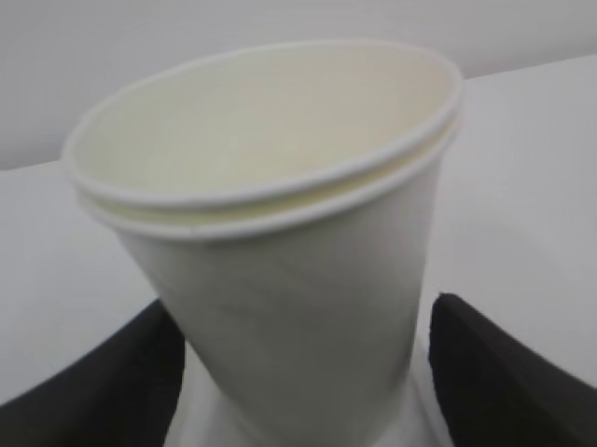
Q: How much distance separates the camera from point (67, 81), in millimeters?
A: 289 mm.
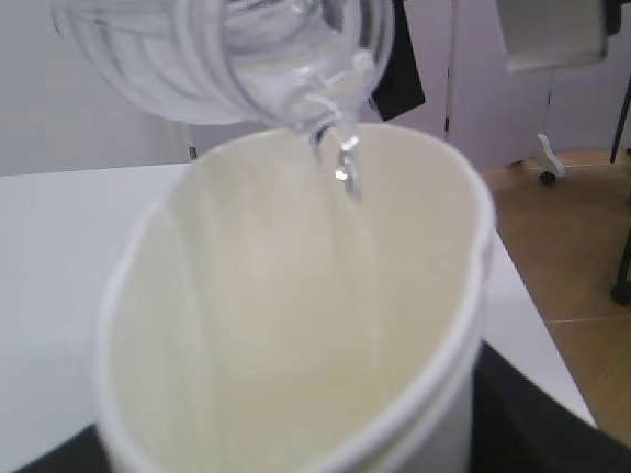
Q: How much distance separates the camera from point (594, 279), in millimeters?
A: 1389 mm.
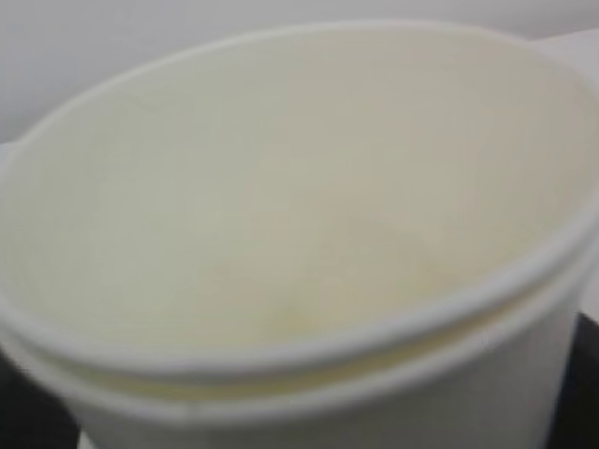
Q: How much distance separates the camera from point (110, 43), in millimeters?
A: 297 mm.
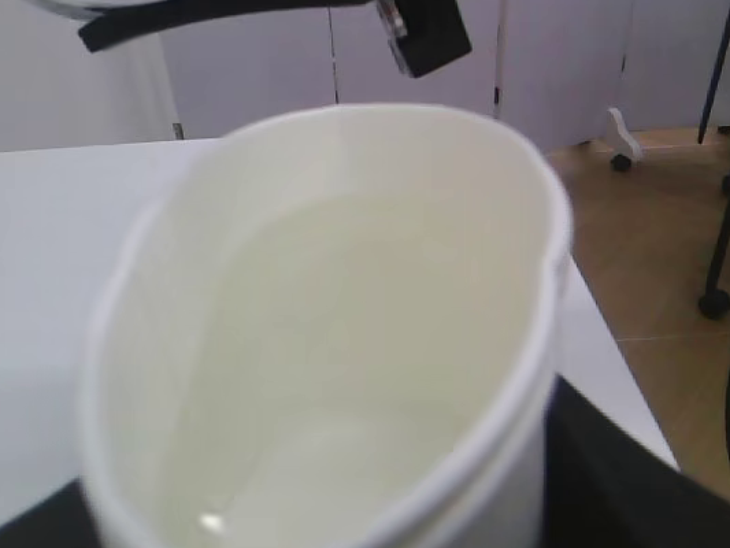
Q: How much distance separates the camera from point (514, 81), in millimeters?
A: 1668 mm.
